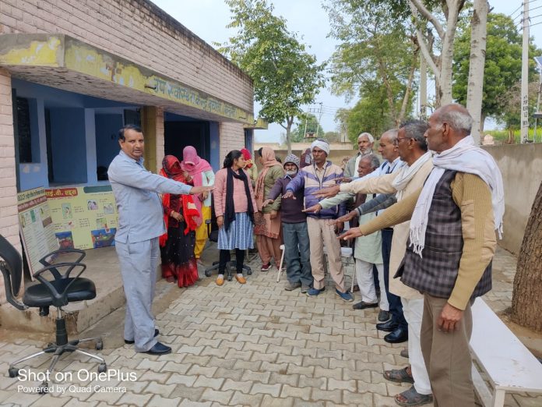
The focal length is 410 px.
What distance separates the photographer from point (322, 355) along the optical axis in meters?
3.54

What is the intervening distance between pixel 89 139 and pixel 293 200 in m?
3.59

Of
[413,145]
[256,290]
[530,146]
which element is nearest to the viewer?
[413,145]

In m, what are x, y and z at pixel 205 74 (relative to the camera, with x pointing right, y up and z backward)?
(-1.53, 3.00, -9.56)

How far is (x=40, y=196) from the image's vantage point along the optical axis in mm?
5168

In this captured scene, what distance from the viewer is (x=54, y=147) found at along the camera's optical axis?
21.3 feet

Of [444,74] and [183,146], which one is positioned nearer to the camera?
[444,74]

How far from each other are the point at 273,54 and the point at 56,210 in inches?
476

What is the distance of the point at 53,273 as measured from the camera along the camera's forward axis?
3318 mm

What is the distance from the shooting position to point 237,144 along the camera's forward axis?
11.9 metres

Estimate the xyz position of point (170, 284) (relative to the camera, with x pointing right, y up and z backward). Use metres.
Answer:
(-1.34, -1.07, -5.45)

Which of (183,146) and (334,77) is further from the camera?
(334,77)

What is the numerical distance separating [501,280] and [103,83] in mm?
5731

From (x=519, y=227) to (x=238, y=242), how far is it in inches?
202

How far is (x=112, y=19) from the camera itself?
5930mm

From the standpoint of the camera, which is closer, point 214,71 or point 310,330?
point 310,330

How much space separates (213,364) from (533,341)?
2.95 m

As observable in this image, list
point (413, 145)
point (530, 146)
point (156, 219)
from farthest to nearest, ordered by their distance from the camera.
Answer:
point (530, 146) → point (156, 219) → point (413, 145)

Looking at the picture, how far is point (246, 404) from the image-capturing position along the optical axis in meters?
2.82

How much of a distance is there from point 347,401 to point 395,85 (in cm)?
2235

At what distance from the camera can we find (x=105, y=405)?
2797mm

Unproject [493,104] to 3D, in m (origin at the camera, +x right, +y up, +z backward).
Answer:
(13.62, 6.03, -25.17)

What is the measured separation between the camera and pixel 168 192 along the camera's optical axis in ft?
10.7
